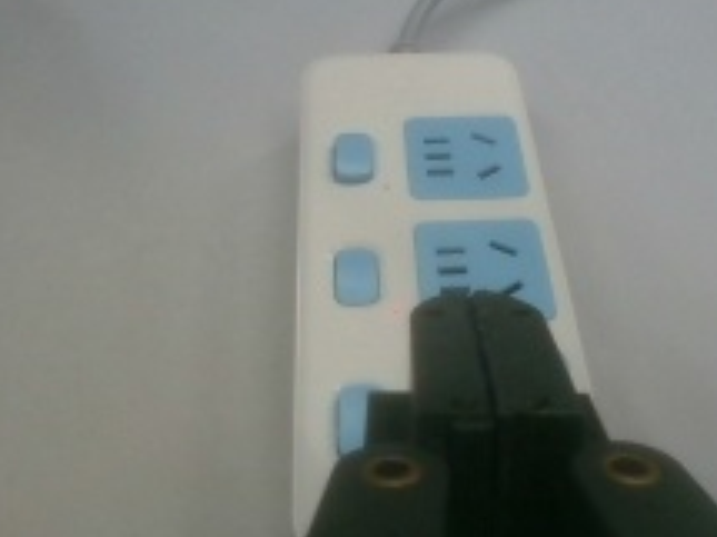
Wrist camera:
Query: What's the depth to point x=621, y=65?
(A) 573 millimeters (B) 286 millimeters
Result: B
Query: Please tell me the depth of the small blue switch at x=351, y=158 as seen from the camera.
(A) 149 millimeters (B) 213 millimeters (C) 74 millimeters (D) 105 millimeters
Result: B
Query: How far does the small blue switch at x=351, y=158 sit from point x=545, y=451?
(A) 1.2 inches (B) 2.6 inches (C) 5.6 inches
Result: C
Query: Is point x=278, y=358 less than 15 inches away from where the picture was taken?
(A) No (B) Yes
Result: B
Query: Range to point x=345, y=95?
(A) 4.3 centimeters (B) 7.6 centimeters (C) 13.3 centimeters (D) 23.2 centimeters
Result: D
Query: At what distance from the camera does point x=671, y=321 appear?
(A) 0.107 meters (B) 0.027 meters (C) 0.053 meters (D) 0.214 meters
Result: D
